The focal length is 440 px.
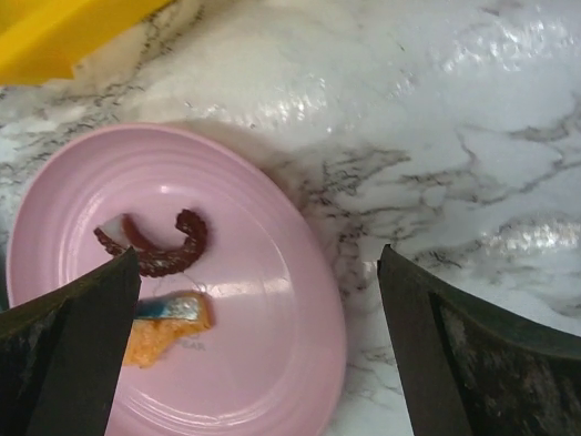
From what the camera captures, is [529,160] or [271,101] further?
[271,101]

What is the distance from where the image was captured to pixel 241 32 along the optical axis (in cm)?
20.4

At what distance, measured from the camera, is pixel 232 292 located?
0.232 metres

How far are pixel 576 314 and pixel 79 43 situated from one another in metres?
0.257

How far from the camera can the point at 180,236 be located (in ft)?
0.764

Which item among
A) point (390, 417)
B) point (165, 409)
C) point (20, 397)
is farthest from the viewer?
point (165, 409)

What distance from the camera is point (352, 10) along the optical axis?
187mm

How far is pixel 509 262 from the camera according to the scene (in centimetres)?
19.1

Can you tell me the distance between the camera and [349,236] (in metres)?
0.210

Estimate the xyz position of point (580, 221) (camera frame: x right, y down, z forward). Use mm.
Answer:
(118, 1, 179)

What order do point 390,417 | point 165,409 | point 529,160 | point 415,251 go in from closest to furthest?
point 529,160 < point 415,251 < point 390,417 < point 165,409

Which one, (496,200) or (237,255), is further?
(237,255)

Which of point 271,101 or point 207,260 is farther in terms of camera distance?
point 207,260

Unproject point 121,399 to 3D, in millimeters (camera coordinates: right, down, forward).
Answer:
(-105, 113, 268)

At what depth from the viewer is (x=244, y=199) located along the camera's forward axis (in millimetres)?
221

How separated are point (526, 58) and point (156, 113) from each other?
0.569ft

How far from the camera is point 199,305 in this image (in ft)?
0.760

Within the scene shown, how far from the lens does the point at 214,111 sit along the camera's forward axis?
21.7cm

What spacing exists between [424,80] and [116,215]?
6.97 inches

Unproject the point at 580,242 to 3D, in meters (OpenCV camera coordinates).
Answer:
(0.119, 0.010, 0.181)

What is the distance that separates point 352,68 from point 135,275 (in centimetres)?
12.6

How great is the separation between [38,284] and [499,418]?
0.860 ft

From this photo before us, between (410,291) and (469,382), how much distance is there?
37 mm
